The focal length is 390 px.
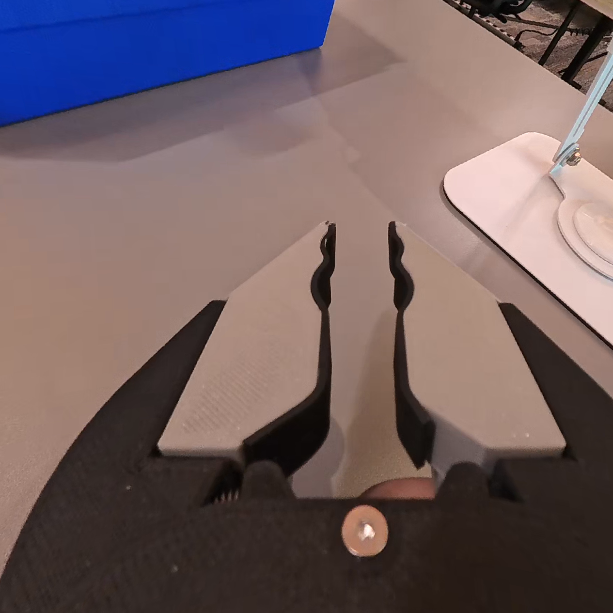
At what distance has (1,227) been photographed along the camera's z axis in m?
0.204

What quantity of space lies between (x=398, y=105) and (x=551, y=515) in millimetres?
330

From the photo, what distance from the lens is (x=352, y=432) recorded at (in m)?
0.174

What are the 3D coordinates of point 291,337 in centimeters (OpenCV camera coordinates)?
(-0.2, 0.6, 8.7)

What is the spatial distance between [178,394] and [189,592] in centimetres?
3.4

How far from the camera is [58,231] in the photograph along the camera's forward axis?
20.6cm

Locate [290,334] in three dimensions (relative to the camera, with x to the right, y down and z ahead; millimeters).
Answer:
(-2, 6, 87)

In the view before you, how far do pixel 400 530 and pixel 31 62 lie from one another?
278 millimetres

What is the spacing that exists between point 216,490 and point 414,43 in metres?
0.461

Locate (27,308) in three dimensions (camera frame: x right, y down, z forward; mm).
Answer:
(-114, -1, 185)

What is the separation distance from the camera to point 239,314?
0.094 metres

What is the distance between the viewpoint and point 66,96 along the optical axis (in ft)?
0.796

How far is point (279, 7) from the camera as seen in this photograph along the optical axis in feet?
0.910

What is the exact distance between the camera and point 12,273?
19.3 cm

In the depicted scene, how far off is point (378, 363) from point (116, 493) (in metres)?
0.140

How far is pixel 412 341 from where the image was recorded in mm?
82

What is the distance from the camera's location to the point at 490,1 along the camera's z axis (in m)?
1.455
